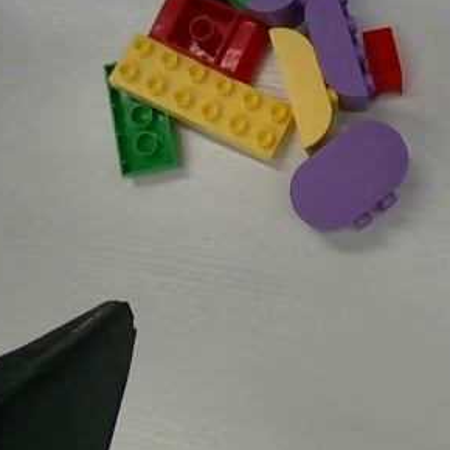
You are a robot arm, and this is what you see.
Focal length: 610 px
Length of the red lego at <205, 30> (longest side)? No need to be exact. 60mm
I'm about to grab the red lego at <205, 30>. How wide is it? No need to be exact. 33mm
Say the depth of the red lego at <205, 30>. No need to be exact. 331mm
